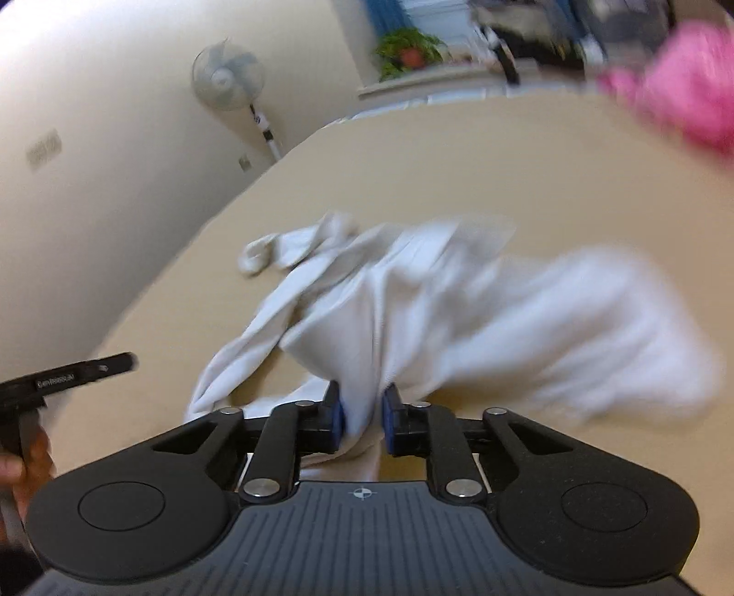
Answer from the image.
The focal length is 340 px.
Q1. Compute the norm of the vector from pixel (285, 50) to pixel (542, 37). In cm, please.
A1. 145.9 cm.

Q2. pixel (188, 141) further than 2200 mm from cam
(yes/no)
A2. No.

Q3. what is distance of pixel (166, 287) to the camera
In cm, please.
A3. 66.9 cm.

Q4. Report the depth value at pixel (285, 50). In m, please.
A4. 1.579 m.

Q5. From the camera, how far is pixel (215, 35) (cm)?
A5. 152.1 cm.

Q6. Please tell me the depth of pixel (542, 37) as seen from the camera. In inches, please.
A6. 48.1 in.

